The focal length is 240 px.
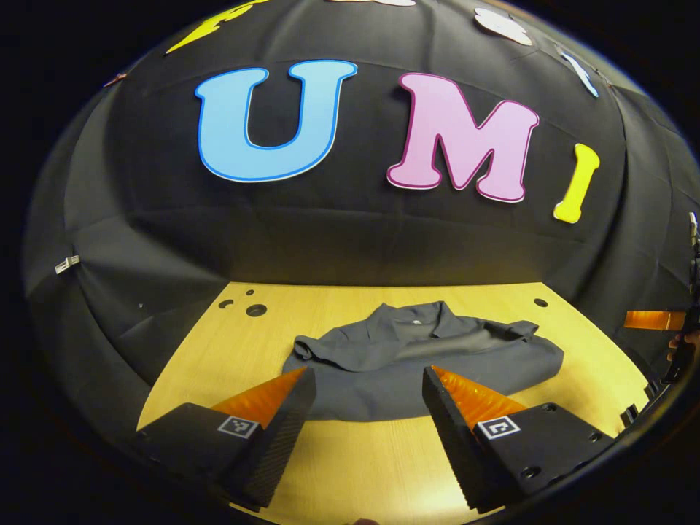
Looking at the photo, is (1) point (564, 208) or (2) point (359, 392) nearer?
(2) point (359, 392)

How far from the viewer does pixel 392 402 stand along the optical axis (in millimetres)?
283

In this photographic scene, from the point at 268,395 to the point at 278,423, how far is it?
1.09 inches

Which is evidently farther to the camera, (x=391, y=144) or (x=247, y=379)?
(x=391, y=144)

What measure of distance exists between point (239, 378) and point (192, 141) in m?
0.544

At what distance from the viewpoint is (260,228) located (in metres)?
0.504

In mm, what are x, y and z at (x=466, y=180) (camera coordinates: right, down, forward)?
(247, -204, 431)

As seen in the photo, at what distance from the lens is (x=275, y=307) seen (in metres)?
0.545

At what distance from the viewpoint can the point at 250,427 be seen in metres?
0.066

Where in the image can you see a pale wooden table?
[370, 467]

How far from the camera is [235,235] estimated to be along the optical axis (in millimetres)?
512

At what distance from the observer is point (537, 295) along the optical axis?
573 millimetres

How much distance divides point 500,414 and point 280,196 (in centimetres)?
50.5

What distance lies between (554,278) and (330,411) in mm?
863

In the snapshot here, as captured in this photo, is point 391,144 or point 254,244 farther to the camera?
point 254,244

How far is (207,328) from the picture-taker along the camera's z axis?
452 mm

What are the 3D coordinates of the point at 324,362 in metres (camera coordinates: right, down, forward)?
(-0.048, 0.196, 0.372)

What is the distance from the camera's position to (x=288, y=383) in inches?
4.69
